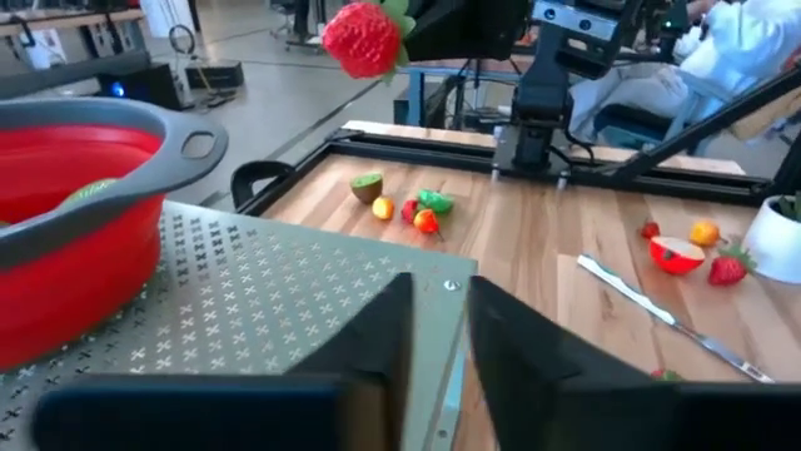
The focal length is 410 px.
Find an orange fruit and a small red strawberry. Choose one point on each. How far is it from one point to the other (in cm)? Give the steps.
Orange fruit: pixel (705, 232), depth ≈ 50.8 cm
Small red strawberry: pixel (732, 263), depth ≈ 44.6 cm
Difference across the image ≈ 3.8 cm
Depth difference = 50.8 - 44.6 = 6.2 cm
Straight-line distance = sqrt(difference across the image^2 + depth difference^2) = sqrt(3.8^2 + 6.2^2) = 7.3 cm
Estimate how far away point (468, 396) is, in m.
0.34
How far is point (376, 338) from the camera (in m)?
0.07
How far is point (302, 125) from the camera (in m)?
3.43
